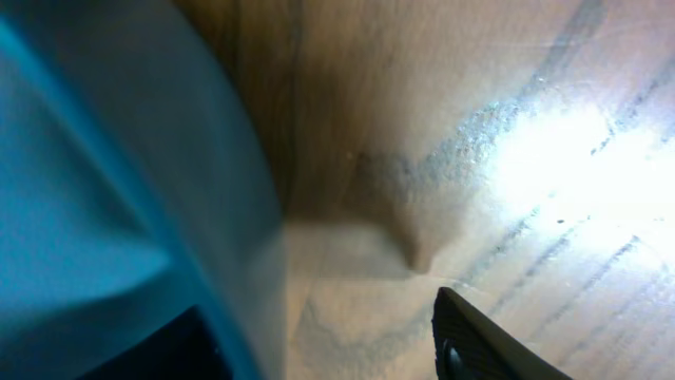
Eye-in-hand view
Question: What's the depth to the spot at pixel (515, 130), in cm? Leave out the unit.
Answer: 8.5

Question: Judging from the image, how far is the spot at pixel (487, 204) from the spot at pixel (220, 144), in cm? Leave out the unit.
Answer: 7.3

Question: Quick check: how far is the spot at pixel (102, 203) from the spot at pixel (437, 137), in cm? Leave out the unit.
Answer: 9.5

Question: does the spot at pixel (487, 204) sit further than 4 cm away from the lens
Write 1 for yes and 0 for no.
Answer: 1

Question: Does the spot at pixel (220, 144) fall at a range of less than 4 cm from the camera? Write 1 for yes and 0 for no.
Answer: 0

